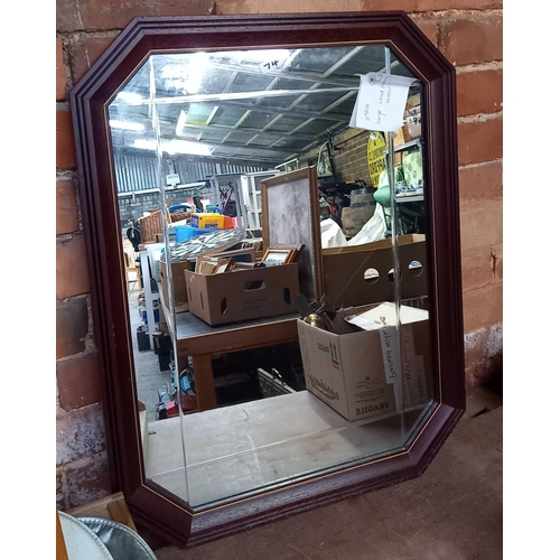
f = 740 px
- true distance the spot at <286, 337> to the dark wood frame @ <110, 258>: 11 in
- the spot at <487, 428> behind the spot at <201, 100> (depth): 8 in
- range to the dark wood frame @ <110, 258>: 37 in
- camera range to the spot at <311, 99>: 41 in
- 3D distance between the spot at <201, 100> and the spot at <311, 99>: 6 in
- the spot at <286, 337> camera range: 43 in
